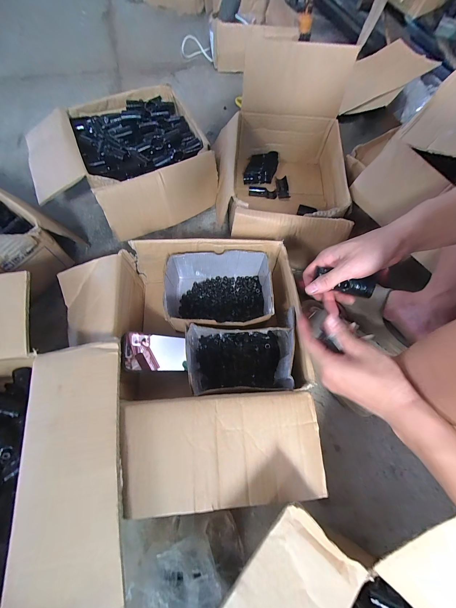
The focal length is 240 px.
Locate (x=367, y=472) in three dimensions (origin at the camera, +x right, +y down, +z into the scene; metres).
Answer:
(0.264, 0.317, 0.450)

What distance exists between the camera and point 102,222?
0.657 m

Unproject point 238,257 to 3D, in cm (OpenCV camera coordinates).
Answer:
(2.2, -9.9, 50.7)

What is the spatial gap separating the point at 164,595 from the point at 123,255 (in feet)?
1.651

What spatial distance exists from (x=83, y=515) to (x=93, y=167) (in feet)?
2.361

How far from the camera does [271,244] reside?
0.487 m

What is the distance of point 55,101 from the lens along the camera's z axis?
3.040ft

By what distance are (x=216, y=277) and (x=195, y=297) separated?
0.237ft

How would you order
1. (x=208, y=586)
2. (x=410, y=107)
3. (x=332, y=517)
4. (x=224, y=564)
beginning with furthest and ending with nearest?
(x=410, y=107) > (x=332, y=517) > (x=224, y=564) > (x=208, y=586)

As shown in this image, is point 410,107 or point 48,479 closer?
point 48,479

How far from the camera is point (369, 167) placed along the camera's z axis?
1.741 ft

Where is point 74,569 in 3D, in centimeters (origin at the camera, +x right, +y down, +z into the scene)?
(-17.1, 29.6, 26.6)

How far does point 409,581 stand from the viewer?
279mm

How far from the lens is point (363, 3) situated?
0.951 metres

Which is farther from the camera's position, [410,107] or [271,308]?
[410,107]

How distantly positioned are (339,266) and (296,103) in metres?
0.590

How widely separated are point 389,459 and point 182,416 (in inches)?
16.38

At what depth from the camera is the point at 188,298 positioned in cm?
55.0

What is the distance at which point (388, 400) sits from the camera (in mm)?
265

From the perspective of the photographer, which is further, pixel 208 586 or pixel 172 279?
pixel 172 279

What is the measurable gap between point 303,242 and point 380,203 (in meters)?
0.187

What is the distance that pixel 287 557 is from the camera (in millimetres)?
263

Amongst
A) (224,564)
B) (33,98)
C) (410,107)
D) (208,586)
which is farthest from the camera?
(33,98)
